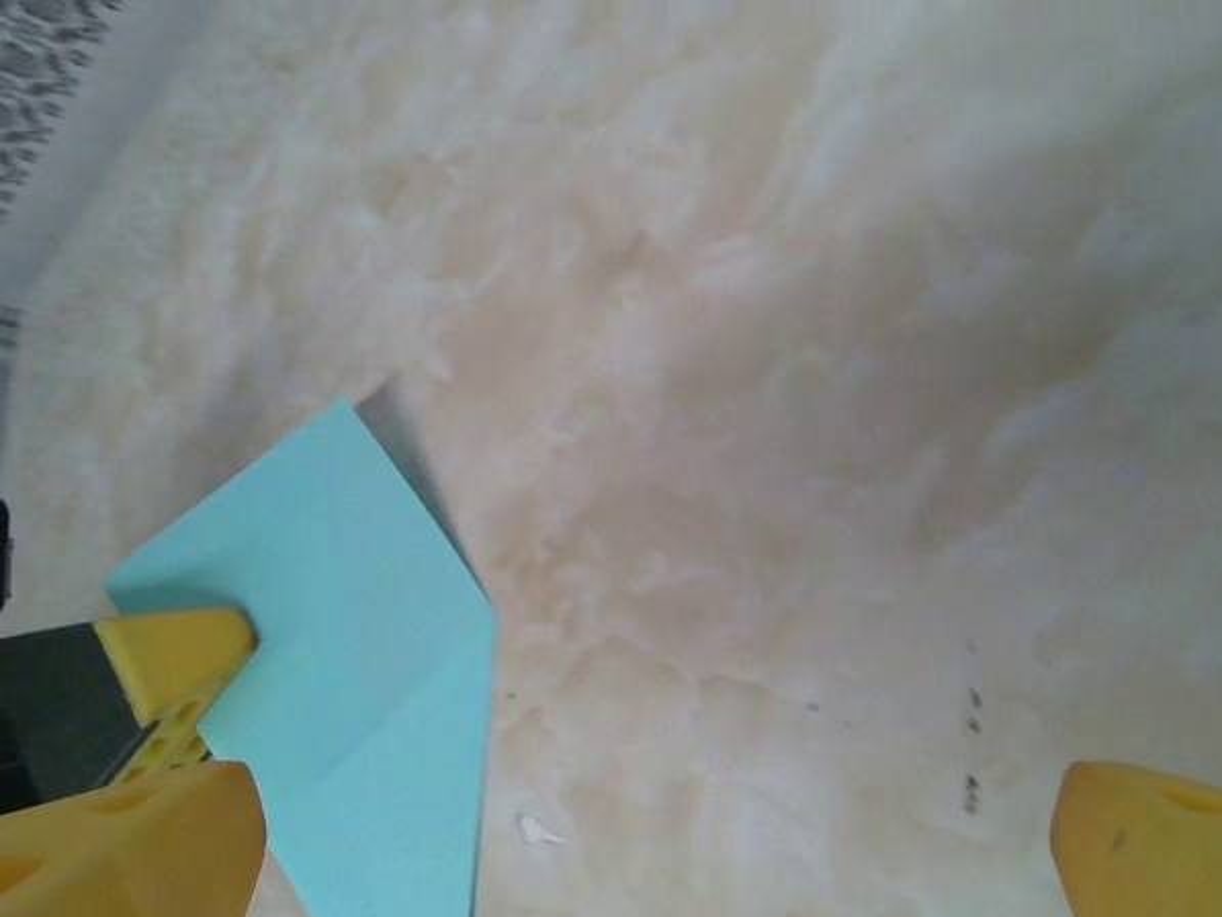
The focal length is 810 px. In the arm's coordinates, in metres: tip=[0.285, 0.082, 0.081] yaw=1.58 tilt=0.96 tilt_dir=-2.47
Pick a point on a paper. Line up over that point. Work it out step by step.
Paper: pixel (357, 707)
Where the gripper would land: (918, 766)
Gap right in the picture ≈ -0.165 m
Gap up in the picture ≈ 0.012 m
Picture right, in the arm's axes = (cos(yaw), sin(yaw)) = (cos(1.58), sin(1.58)) = (-0.009, 1.000)
Picture up, in the arm's axes = (-sin(yaw), cos(yaw)) = (-1.000, -0.009)
Move = gap right · picture right + gap up · picture up = -0.165 · (-0.009, 1.000) + 0.012 · (-1.000, -0.009) = (-0.011, -0.165) m
New position = tip + move = (0.285, 0.082) + (-0.011, -0.165) = (0.274, -0.083) m
Distance to move = √((-0.011)² + (-0.165)²) = 0.165 m
Lined up before the move (within 0.02 m)? 0.165 ≥ 0.02, so no
